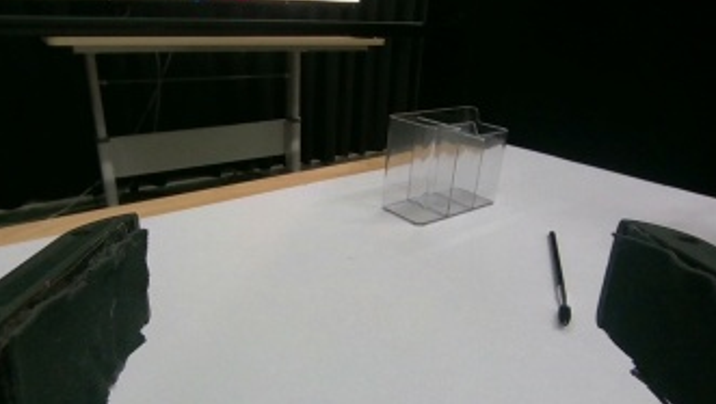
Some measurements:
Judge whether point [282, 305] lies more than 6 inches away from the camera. yes
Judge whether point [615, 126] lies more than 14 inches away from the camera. yes
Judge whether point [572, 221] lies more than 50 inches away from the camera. no
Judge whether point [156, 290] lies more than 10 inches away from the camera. yes
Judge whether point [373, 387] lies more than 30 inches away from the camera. no
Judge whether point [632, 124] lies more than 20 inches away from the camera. yes
